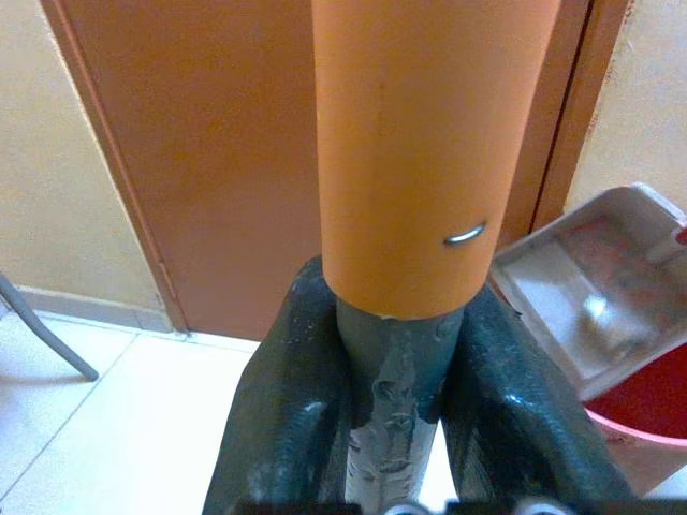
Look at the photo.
Estimate the distance that separates the spot at [651, 142] and the spot at [50, 71].
A. 67 inches
B. 39 inches
C. 117 inches
D. 202 inches
B. 39 inches
Find the depth of the spot at [50, 71].
A. 6 inches
B. 10 inches
C. 18 inches
D. 30 inches
D. 30 inches
which is deeper the spot at [411, 340] or the spot at [151, 276]
A. the spot at [411, 340]
B. the spot at [151, 276]
B. the spot at [151, 276]
For the spot at [651, 142] and the spot at [590, 21], how much farther from the camera is the first?
A. 4 inches
B. 2 inches
C. 7 inches
A. 4 inches
So how far away from us is the spot at [425, 446] in this picture?
A. 2 inches
B. 3 inches
B. 3 inches
How far is the spot at [623, 108] from where the picture was taken?
A. 24 inches
B. 39 inches
C. 64 inches
D. 103 inches
A. 24 inches
